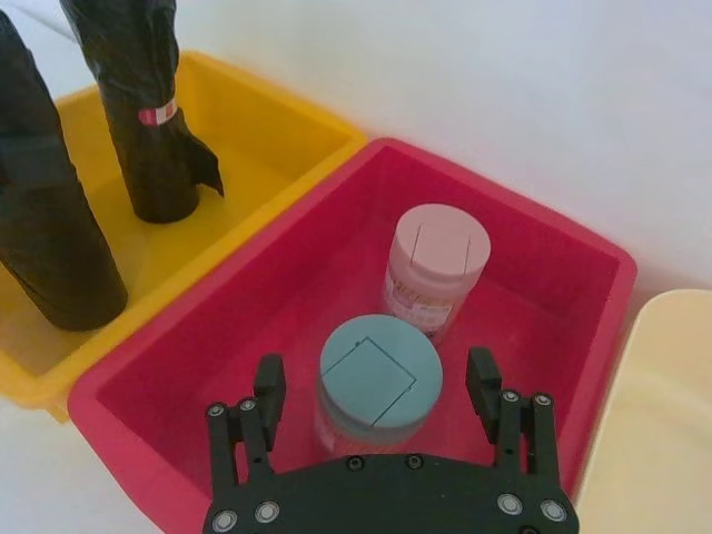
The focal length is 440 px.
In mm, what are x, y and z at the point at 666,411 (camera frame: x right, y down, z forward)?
(191, 89, 268)

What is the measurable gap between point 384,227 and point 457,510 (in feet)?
0.825

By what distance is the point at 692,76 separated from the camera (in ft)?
0.656

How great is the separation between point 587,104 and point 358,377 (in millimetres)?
189

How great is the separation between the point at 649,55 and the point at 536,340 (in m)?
0.170

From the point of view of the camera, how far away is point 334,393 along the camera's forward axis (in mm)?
165

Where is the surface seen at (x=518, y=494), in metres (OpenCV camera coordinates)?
(0.037, 0.052, 0.099)

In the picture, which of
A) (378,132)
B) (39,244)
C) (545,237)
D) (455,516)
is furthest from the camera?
(378,132)

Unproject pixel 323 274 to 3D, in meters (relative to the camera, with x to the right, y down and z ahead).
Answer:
(-0.024, 0.005, 0.299)

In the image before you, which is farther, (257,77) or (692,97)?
(257,77)

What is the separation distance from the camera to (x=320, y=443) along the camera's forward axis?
0.214 meters

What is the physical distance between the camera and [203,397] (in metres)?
0.237

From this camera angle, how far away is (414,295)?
0.746 feet

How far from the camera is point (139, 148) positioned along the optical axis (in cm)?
26.6

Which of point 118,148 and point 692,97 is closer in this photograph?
point 692,97

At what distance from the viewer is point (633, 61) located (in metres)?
0.209

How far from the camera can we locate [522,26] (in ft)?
0.746

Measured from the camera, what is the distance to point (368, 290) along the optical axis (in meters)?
0.297

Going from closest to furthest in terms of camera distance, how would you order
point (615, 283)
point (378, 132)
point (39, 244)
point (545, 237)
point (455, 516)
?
point (455, 516) < point (39, 244) < point (615, 283) < point (545, 237) < point (378, 132)

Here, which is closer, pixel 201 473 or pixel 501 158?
pixel 201 473

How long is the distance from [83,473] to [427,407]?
17.6 centimetres

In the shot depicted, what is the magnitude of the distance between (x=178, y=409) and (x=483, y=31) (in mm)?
264

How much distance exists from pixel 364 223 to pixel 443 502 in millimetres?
242
